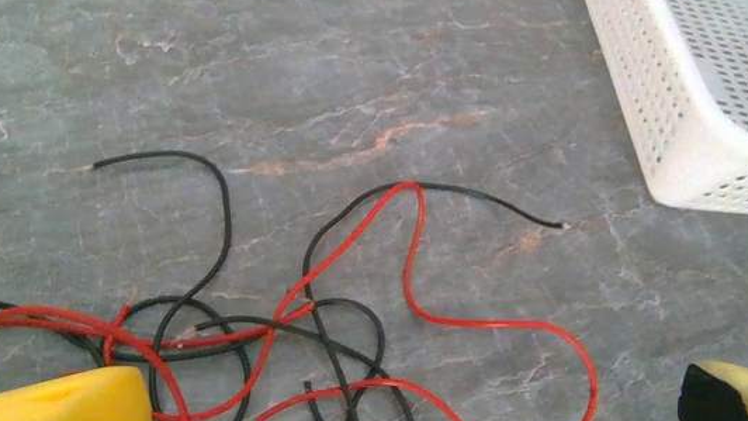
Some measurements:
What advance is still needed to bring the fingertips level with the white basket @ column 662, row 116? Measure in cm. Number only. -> 26.0
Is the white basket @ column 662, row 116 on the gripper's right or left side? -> right
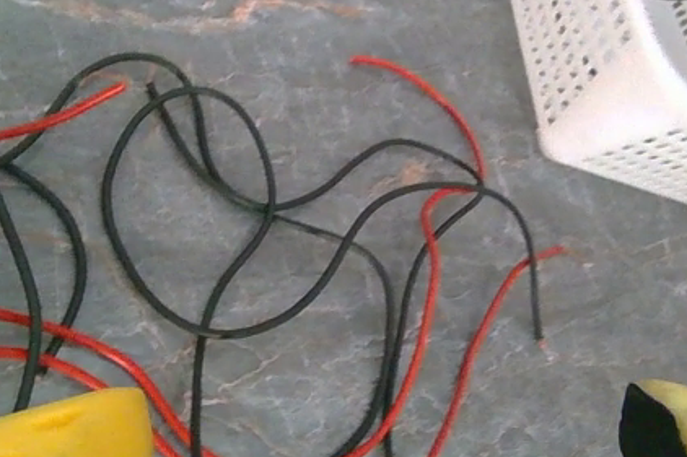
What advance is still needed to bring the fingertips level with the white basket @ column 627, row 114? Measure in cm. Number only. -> 22.8
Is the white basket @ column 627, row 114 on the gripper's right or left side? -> right
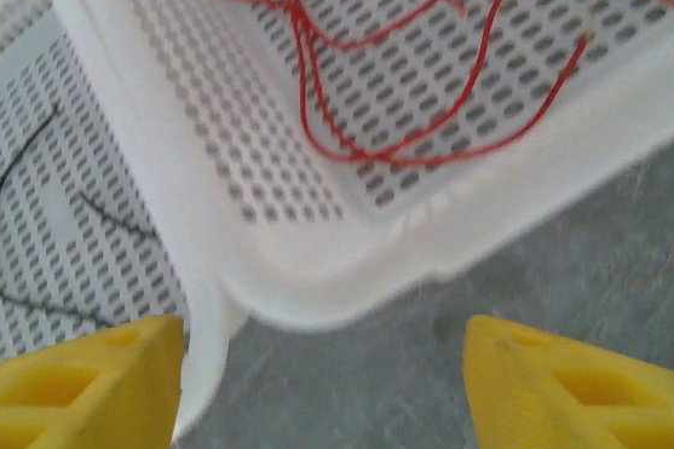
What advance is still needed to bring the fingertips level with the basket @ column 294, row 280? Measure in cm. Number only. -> 5.4
